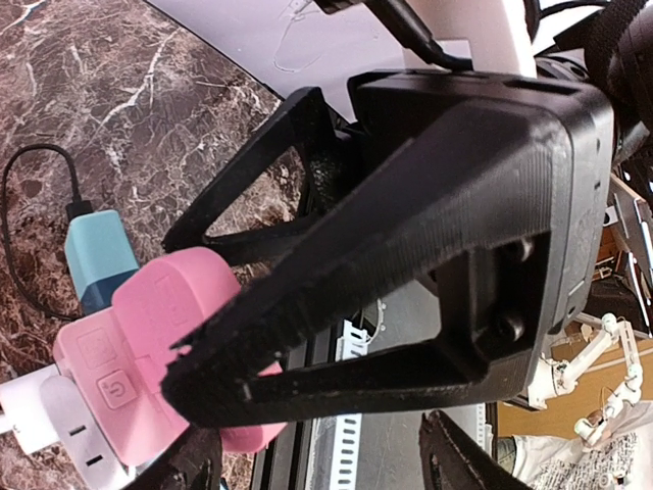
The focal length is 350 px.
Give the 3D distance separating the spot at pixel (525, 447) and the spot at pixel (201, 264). 103.7 centimeters
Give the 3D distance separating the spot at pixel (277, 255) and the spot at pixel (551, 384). 92.2 centimeters
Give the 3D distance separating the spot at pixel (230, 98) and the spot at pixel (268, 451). 37.4 centimeters
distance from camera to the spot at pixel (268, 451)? 26.0 centimeters
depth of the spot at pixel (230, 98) 38.1 centimeters
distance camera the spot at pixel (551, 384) 71.8 centimeters
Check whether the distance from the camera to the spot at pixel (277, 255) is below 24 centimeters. yes
